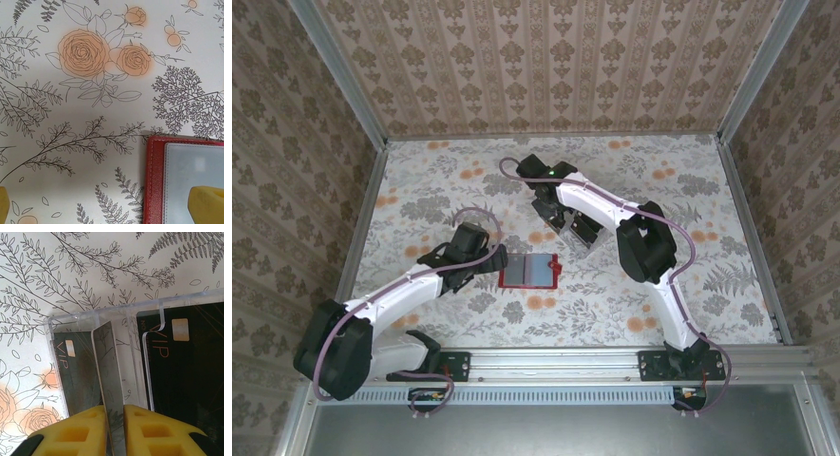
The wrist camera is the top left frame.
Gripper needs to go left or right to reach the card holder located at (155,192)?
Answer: Right.
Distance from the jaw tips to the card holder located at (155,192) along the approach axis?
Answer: Approx. 3.9 centimeters.
